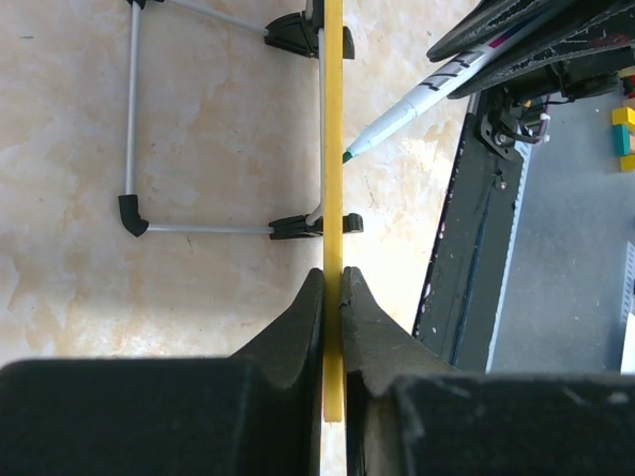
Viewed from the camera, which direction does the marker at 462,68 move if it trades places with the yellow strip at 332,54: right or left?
left

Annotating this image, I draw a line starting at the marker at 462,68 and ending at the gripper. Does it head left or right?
left

